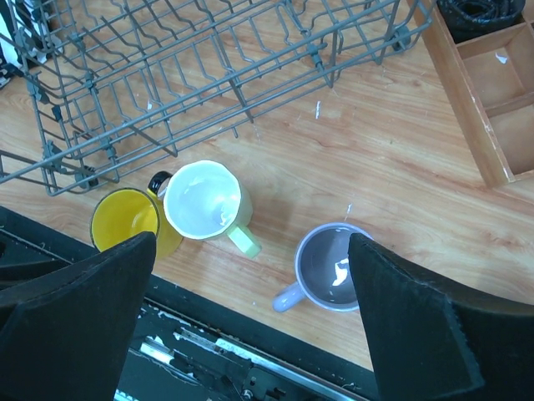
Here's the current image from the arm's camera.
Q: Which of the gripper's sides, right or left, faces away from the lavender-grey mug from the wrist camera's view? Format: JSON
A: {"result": "left"}
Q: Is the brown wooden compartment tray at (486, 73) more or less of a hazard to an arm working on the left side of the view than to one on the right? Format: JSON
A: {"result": "less"}
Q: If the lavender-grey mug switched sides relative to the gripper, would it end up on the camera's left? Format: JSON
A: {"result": "yes"}
